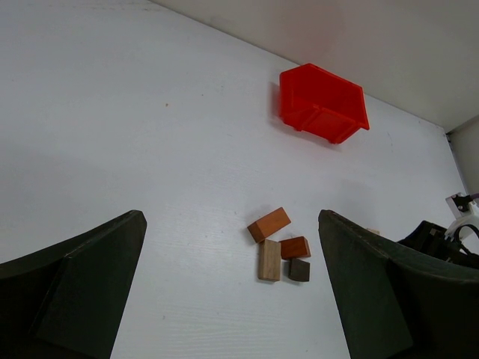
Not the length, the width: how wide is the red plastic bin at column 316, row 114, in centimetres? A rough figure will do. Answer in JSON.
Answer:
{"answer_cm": 13}
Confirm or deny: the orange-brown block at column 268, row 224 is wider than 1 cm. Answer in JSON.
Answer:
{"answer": true}
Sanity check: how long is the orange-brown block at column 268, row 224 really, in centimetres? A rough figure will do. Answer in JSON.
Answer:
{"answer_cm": 6}
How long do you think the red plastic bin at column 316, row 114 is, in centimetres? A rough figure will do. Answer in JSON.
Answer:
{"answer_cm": 20}
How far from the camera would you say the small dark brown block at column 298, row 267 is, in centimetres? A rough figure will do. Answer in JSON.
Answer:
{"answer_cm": 45}
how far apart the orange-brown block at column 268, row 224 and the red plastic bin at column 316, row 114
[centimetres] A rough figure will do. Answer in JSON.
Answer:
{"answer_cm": 25}
